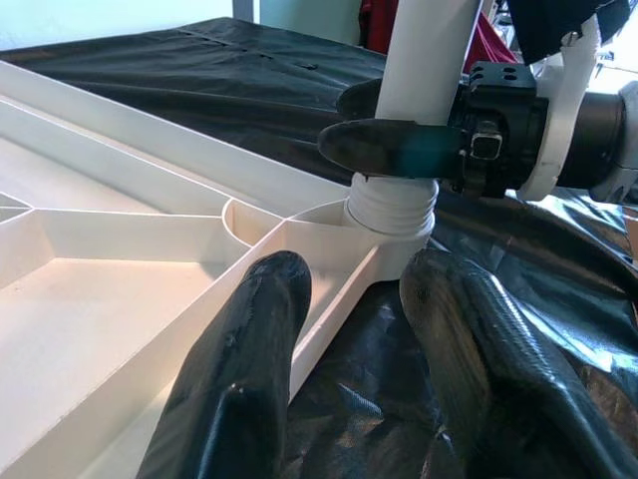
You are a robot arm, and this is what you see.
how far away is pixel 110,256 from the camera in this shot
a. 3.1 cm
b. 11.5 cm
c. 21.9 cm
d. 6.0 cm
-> c
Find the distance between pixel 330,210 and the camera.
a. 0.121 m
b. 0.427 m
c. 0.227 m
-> c
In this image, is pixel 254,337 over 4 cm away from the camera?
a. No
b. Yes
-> b
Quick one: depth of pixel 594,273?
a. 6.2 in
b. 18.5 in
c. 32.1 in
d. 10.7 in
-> d
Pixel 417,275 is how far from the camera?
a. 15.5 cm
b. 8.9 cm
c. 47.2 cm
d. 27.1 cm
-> b
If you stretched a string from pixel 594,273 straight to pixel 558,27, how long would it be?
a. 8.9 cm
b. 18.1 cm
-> b
